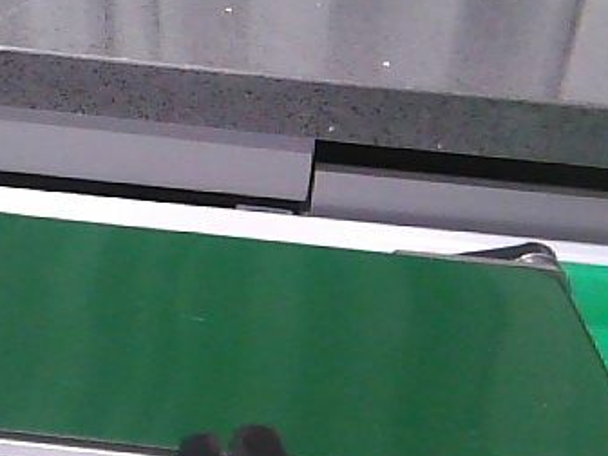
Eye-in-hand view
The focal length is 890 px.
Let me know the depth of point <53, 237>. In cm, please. 38.4cm
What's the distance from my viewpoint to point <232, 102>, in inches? 22.0in
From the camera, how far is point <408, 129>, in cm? 56.7cm
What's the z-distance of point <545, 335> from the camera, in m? 0.362m
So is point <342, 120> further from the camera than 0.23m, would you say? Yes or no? Yes
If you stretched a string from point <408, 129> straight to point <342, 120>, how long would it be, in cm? 4.1cm
